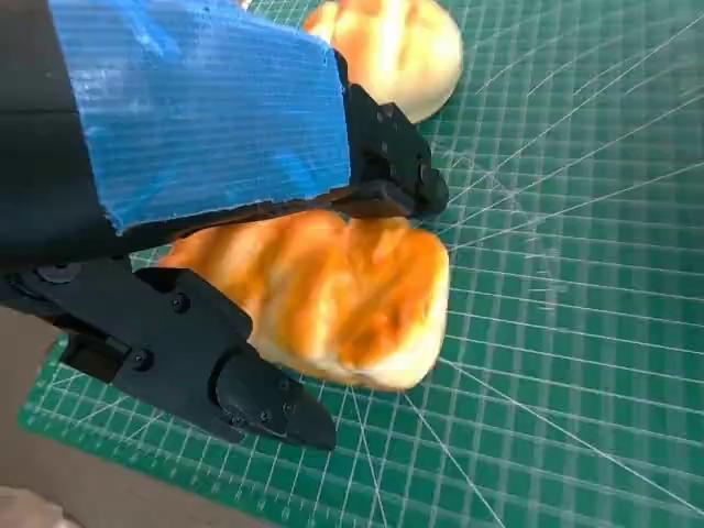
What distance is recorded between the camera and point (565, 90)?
0.640ft

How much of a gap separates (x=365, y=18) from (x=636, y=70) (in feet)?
0.404

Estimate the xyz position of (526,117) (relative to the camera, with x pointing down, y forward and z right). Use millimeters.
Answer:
(-68, 194, 80)

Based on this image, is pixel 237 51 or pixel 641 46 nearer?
pixel 237 51

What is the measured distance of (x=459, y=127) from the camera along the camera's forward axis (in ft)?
0.657

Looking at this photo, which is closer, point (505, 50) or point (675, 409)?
point (675, 409)

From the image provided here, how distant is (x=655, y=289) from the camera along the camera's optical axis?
148mm

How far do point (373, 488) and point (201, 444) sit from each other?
67mm

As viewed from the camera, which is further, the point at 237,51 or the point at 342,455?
the point at 342,455

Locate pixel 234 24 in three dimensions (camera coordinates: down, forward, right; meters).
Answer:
(-0.037, 0.066, -0.018)

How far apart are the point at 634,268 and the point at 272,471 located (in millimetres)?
147

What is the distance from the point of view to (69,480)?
17.1 cm

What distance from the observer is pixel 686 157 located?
0.167m

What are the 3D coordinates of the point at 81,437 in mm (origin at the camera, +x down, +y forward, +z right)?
(69, 174, -109)

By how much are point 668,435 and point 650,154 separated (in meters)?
0.107

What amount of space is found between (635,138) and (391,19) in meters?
0.111

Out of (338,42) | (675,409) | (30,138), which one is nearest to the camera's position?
(30,138)

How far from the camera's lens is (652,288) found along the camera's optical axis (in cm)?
14.8

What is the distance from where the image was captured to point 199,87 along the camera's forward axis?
0.062 m

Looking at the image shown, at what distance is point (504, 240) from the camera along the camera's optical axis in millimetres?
170

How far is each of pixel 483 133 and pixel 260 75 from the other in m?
0.150

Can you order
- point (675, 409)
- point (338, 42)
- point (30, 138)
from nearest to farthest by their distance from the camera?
point (30, 138)
point (675, 409)
point (338, 42)

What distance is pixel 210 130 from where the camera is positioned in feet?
0.211
